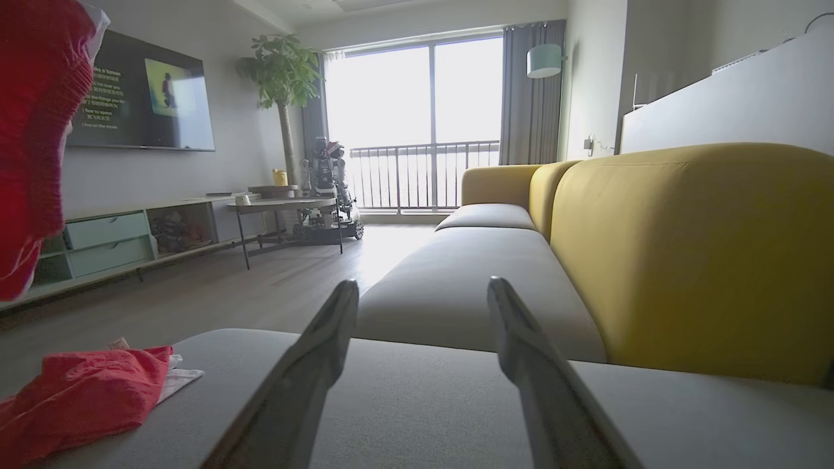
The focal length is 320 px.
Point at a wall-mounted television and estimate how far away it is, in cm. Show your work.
Position in the image: (143, 111)
Edges: (140, 148), (144, 42)
Apparent size = sqrt((144 - 140)^2 + (148 - 42)^2) = 106 px
Real size ≈ 70.1 cm
Depth = focal length * real size / apparent size = 320 * 70.1 / 106 = 211.6 cm
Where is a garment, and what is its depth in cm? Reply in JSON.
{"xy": [88, 401], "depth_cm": 32.8}
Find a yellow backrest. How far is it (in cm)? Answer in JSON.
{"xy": [693, 230], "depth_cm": 45.8}
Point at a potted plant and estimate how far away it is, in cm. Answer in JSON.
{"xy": [282, 66], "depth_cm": 285.4}
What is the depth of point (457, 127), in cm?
346.3
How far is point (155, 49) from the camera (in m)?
2.094
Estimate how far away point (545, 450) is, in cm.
6.1
